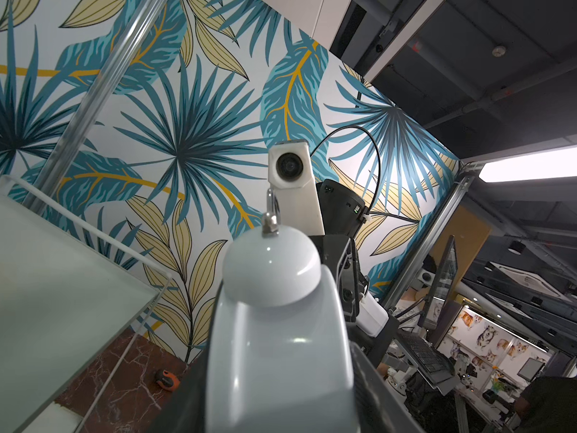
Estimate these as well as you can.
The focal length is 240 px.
- the surface at (88, 302) compared to the surface at (198, 151), nearer: the surface at (88, 302)
- nearer of the surface at (44, 369) and the surface at (190, 189): the surface at (44, 369)
- the surface at (180, 171) camera distance: 0.695m
- the surface at (88, 302) → the surface at (44, 369) length: 0.071m
- the surface at (393, 156) z-depth: 0.760m
- distance from camera to the surface at (99, 187): 0.676m
